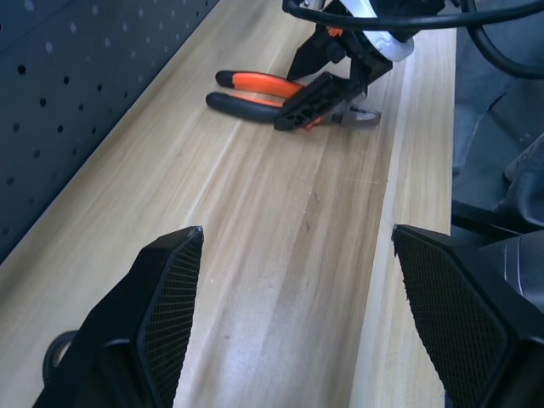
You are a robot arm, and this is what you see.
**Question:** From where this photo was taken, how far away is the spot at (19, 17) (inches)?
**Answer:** 7.1

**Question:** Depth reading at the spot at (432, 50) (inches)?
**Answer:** 15.2

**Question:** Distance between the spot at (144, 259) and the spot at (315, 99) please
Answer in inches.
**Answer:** 8.4

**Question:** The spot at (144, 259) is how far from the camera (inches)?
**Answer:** 3.1

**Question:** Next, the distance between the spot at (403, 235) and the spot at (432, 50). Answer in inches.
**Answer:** 14.7

